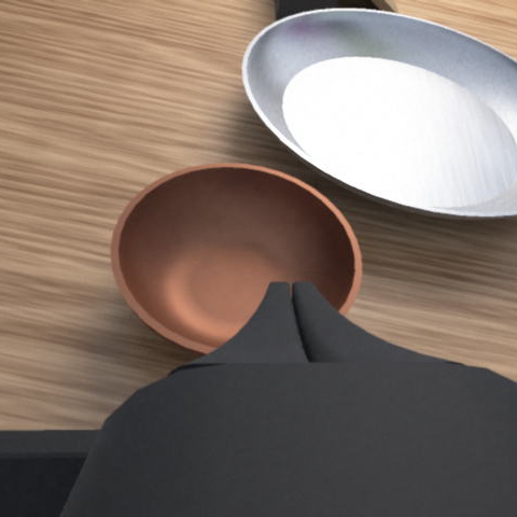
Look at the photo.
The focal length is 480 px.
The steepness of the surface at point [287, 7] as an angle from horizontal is 90 degrees.
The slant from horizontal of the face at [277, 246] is 30 degrees.
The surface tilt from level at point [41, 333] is 0 degrees.
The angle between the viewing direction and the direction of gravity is 39 degrees.
